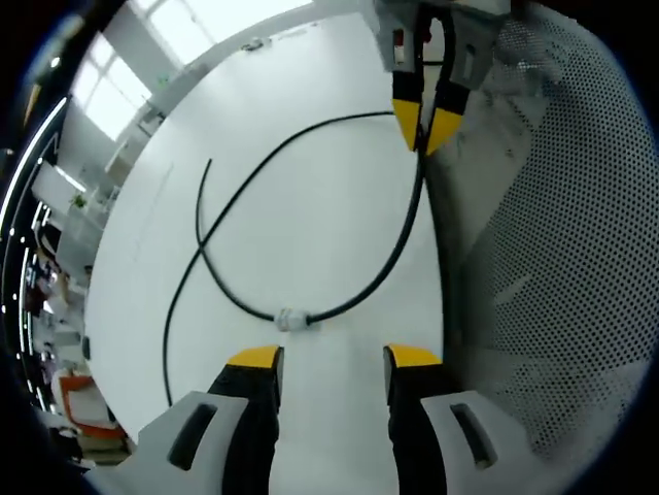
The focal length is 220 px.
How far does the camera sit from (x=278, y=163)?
0.282 metres

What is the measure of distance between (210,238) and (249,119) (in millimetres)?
280

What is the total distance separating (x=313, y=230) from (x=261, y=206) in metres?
0.085

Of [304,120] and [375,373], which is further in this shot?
[304,120]

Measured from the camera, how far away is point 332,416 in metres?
0.148

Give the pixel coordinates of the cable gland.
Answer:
(293,321)

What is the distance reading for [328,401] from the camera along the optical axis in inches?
6.07

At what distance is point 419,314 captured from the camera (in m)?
0.164

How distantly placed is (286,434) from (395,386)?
0.160 m

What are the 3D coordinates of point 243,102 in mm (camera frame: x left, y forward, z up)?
(230, 433, 377)

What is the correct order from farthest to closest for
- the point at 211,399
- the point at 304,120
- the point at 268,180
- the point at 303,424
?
1. the point at 304,120
2. the point at 268,180
3. the point at 303,424
4. the point at 211,399

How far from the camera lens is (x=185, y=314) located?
0.759ft

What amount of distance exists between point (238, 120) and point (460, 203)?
46.2 cm

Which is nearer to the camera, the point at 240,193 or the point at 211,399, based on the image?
the point at 211,399

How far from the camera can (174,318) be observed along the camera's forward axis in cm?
23.5

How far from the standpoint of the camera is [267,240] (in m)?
0.234

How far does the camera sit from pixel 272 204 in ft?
0.831

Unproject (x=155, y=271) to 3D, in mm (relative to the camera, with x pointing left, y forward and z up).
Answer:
(306, 284, -39)
